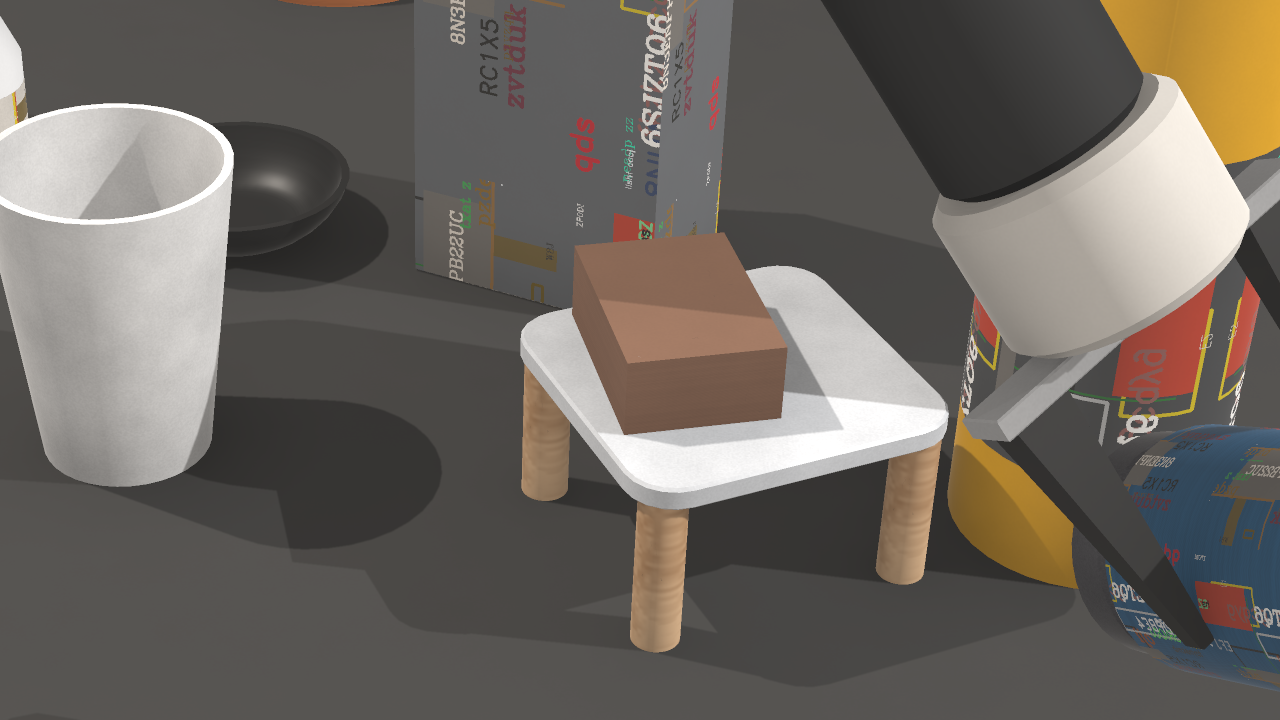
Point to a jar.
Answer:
[1207,546]

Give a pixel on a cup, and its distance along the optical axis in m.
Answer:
(117, 283), 0.766 m

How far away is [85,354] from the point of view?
78.3 cm

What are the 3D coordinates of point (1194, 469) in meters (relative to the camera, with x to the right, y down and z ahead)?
(0.134, 0.027, 0.598)

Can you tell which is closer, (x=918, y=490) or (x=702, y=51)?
(x=918, y=490)

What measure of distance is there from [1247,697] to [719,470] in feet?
0.583

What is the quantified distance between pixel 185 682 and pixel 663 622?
0.145 m

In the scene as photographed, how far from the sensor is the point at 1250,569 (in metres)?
0.565

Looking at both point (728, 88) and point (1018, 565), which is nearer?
point (1018, 565)

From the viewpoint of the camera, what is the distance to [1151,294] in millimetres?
544

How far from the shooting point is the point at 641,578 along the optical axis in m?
0.747

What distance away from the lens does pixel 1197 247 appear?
0.545 meters

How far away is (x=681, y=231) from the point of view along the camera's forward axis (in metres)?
0.919

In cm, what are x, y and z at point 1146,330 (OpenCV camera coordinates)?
(15.2, -0.9, 74.2)

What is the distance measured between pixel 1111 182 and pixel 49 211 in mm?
411

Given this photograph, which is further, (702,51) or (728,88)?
(728,88)

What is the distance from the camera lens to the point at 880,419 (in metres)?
0.761

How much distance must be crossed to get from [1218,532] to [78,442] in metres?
0.394

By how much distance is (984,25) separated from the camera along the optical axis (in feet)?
1.741
